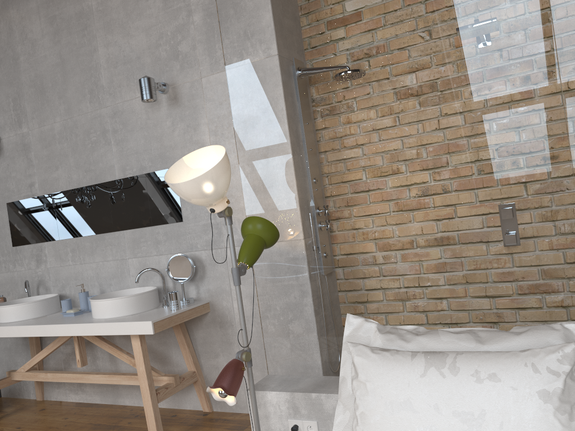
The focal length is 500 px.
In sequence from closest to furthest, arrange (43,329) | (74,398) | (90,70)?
1. (43,329)
2. (90,70)
3. (74,398)

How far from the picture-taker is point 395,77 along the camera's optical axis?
82.0 inches

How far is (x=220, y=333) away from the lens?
334 cm

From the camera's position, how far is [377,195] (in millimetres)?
2150

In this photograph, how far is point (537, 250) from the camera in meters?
1.88

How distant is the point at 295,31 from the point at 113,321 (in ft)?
6.55

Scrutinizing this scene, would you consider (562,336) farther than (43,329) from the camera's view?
No

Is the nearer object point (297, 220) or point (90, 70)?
point (297, 220)

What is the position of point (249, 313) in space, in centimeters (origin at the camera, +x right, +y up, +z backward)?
(-25, -64, -323)

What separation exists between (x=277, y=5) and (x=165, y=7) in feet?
4.56

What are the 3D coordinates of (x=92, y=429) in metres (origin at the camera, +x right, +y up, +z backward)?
(-1.32, -1.45, -3.39)

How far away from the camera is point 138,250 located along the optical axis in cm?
362

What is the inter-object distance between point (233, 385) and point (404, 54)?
1504 mm

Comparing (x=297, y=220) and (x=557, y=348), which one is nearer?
(x=557, y=348)

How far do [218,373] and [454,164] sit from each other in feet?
7.17

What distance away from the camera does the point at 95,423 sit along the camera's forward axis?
137 inches

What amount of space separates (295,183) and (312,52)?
59 centimetres

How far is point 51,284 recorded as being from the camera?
13.3 ft

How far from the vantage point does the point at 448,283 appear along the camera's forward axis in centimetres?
204

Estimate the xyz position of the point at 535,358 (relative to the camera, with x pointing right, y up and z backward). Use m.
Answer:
(0.73, -0.42, -1.47)

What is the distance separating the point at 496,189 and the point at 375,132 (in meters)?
0.54

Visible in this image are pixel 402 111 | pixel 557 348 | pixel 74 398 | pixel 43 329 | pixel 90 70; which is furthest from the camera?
pixel 74 398

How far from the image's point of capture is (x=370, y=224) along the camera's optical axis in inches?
85.5
